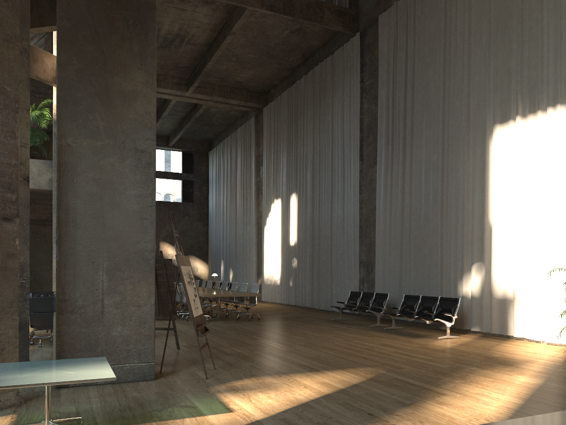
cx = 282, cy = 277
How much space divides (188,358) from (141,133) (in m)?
3.37

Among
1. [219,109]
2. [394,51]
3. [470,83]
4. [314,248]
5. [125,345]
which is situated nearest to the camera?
[125,345]

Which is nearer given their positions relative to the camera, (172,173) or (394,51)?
(394,51)

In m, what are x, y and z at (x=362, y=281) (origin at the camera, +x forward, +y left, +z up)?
(14.87, -2.45, -0.11)

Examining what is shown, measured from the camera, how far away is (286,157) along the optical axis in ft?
63.6

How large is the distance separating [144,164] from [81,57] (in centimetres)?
134

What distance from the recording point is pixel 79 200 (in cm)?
553

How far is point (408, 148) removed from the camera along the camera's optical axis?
1260 centimetres

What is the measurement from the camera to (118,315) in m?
5.72

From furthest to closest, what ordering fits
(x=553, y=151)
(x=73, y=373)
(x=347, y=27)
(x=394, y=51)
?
(x=347, y=27), (x=394, y=51), (x=553, y=151), (x=73, y=373)

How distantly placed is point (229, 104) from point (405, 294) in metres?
13.4

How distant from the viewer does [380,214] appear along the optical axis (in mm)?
13796

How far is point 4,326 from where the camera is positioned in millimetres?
4651

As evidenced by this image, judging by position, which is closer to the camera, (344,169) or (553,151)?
(553,151)

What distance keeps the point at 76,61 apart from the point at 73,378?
151 inches

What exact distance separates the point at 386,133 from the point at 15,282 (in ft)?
36.6

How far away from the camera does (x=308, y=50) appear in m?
17.5

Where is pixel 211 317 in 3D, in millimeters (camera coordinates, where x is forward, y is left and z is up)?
(14175, 2089, -1156)

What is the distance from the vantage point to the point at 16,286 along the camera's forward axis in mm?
4778

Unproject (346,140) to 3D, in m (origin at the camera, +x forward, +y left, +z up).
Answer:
(15.40, -2.01, 4.35)

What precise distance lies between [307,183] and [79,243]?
13151 mm

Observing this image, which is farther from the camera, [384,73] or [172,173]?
[172,173]

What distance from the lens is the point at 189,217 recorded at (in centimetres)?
2993
